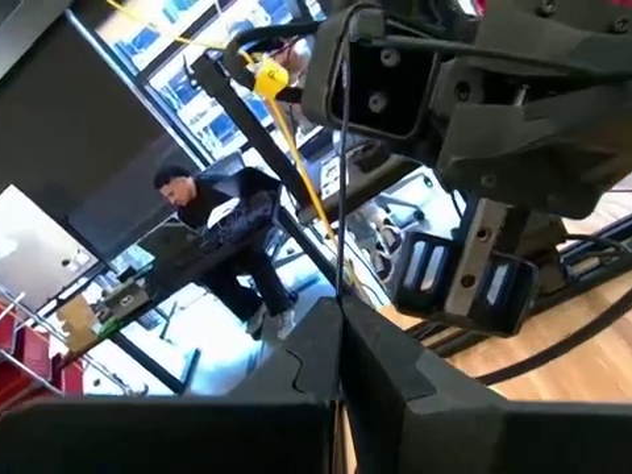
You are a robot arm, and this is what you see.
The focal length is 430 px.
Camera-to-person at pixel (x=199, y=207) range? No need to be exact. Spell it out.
two hundred eighty-three centimetres
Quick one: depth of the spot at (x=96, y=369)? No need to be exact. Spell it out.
three hundred thirty-seven centimetres
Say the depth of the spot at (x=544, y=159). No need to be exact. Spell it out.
sixteen centimetres
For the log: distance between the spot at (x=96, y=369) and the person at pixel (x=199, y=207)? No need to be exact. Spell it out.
one hundred seventy-one centimetres
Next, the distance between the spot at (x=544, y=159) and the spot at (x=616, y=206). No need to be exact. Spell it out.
sixty centimetres
